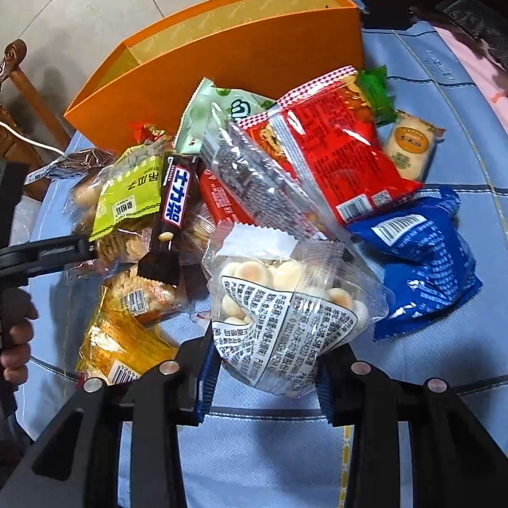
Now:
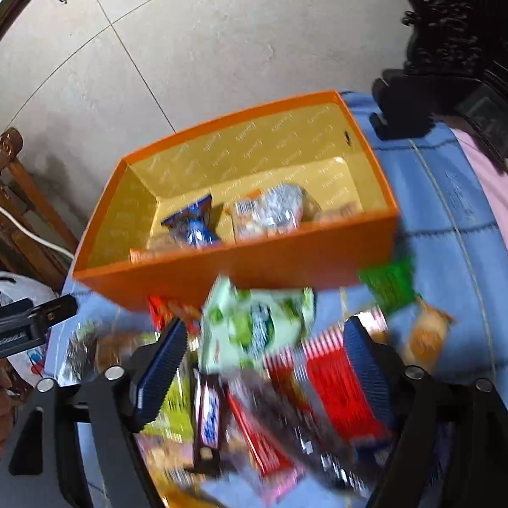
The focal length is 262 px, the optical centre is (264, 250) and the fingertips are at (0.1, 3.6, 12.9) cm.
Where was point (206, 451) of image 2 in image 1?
[166, 231]
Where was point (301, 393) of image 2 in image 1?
[277, 142]
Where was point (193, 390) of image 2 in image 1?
[165, 170]
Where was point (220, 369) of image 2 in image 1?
[195, 151]
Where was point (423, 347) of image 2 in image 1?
[408, 141]
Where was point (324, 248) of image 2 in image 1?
[298, 41]
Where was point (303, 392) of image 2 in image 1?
[279, 140]
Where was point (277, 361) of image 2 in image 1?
[252, 120]
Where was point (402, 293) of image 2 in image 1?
[381, 99]
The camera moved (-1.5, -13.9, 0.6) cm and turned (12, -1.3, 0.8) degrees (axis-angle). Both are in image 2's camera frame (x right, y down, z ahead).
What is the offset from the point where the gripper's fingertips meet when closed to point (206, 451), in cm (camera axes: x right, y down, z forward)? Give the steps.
Match in image 1: (166, 231)
Lens distortion: too large to triangulate
Estimated depth ≈ 16.6 cm
Right of the camera ≈ -4.8 cm
Down from the camera ≈ 16.6 cm
Offset = (right, down, depth) - fingertips = (-4.8, 16.6, 16.6) - (0.1, 3.6, 12.9) = (-4.9, 13.0, 3.7) cm
Between the fingers? no
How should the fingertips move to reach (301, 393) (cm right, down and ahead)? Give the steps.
Match in image 1: (277, 142)
Lens distortion: too large to triangulate
Estimated depth ≈ 16.7 cm
Right of the camera ≈ 2.6 cm
Down from the camera ≈ 10.3 cm
Offset = (right, down, depth) - fingertips = (2.6, 10.3, 16.7) - (0.1, 3.6, 12.9) = (2.5, 6.7, 3.8) cm
Between the fingers? no
